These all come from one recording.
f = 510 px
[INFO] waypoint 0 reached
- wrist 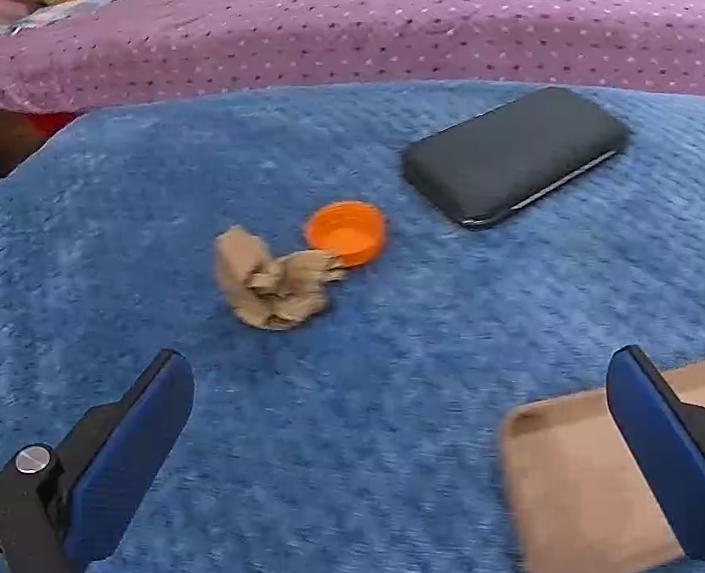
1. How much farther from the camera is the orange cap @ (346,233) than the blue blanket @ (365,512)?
Compared with the blue blanket @ (365,512), the orange cap @ (346,233) is farther from the lens by 10.7 cm.
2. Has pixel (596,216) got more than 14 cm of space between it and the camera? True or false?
True.
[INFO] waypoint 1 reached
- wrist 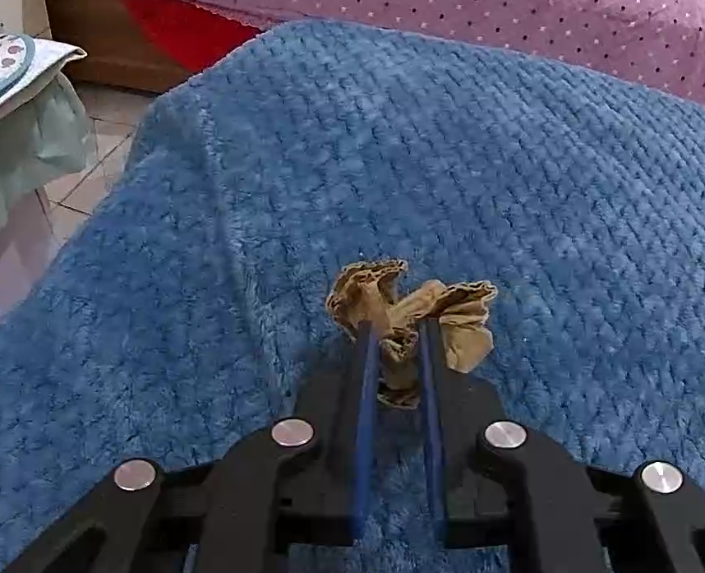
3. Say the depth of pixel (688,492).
From where the picture was taken, pixel (688,492) is about 5.6 cm away.
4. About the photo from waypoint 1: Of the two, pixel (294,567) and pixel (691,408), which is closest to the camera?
Between pixel (294,567) and pixel (691,408), the one that comes first in depth is pixel (294,567).
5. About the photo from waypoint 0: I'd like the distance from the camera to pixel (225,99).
Pixel (225,99) has a depth from the camera of 41.1 cm.
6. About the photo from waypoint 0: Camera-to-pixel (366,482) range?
By my estimate, pixel (366,482) is 17.4 cm from the camera.
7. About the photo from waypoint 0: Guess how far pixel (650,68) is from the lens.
Seen from the camera, pixel (650,68) lies at a depth of 77.2 cm.
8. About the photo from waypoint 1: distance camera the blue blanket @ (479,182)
Seen from the camera, the blue blanket @ (479,182) lies at a depth of 23.2 cm.
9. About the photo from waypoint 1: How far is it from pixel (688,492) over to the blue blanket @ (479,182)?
The distance of pixel (688,492) from the blue blanket @ (479,182) is about 19.4 cm.
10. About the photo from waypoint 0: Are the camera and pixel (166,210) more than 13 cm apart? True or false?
True.
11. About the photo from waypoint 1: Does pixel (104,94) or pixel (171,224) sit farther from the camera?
Of pixel (104,94) and pixel (171,224), the one with the larger depth is pixel (104,94).
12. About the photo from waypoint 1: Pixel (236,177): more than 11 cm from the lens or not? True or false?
True.
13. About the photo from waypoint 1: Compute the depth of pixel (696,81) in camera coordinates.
In camera coordinates, pixel (696,81) has a depth of 68.5 cm.
